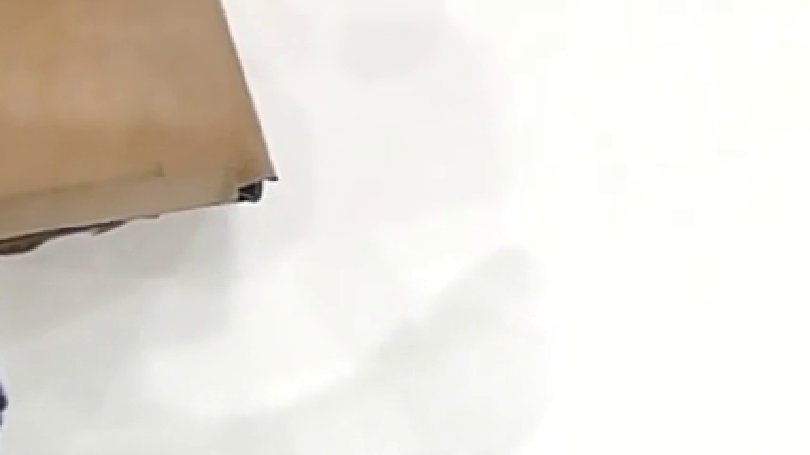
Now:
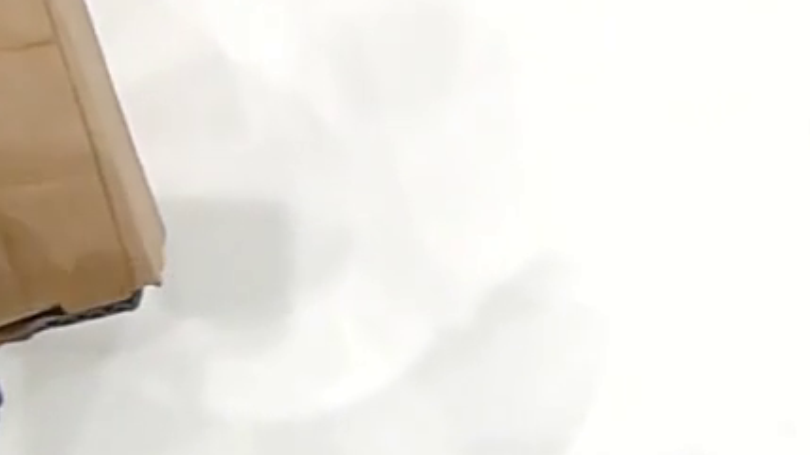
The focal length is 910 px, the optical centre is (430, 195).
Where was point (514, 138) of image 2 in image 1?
[501, 103]
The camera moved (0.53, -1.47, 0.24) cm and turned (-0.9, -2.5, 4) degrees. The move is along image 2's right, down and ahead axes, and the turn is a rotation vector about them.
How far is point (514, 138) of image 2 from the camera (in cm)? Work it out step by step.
Match in image 1: (501, 103)
Lens distortion: small
Corrected for the turn = (501, 103) rotated by (0.9, 2.5, -4) degrees = (534, 82)
Disparity in y = 82 − 138 = -56 px
Pixels from centre = 82 − 195 = -113 px
Depth = (focal length × move down − pixels from centre × move ahead) ÷ disparity = (910 × (-1.47) − (-113) × 0.24) ÷ (-56) = (-1337.7 − (-27.12)) ÷ (-56) = -1310.58 ÷ (-56) = 23.4 cm
